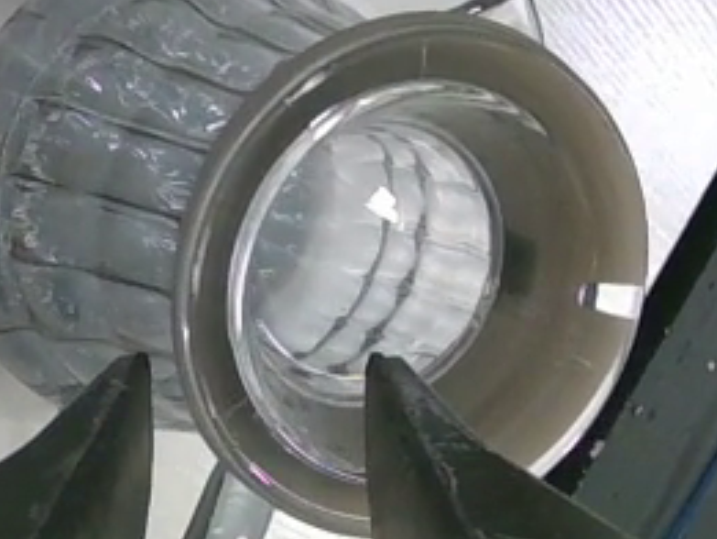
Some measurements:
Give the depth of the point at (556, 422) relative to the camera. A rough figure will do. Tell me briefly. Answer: 18cm.
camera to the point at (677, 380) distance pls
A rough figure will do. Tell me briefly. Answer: That's 39cm.
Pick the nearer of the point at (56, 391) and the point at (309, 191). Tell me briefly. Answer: The point at (309, 191).
